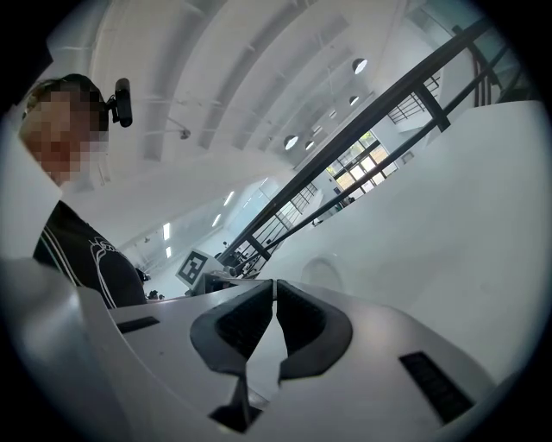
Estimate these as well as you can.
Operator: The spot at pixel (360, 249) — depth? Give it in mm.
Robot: 281 mm
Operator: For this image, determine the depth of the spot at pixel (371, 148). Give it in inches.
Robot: 217.4 in
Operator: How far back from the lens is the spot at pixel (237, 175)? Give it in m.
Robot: 4.130 m
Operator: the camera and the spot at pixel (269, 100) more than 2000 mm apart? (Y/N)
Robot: Y
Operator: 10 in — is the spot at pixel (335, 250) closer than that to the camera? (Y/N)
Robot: N
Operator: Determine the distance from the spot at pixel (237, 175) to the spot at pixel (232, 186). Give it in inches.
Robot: 20.6 in
